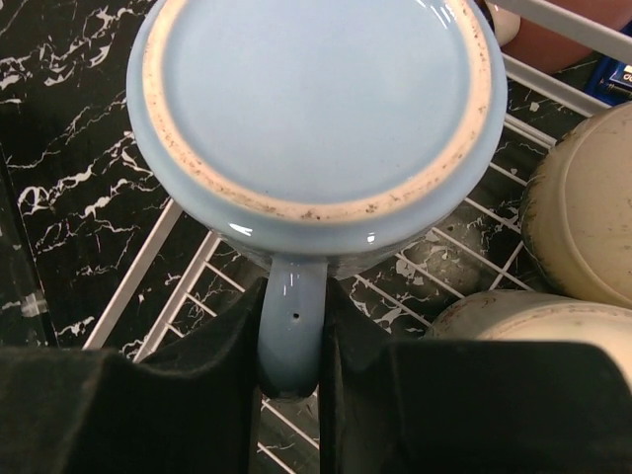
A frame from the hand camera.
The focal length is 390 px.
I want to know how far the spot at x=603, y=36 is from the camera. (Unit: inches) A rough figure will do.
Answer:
~7 inches.
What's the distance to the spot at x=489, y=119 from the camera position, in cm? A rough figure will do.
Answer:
~10 centimeters.
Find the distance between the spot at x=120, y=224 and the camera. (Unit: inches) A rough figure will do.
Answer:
~14 inches.
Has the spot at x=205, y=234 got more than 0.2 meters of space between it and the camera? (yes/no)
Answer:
Yes.
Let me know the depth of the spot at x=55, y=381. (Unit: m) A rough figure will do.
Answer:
~0.03 meters.
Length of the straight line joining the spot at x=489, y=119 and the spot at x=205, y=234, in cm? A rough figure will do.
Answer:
~27 centimeters.
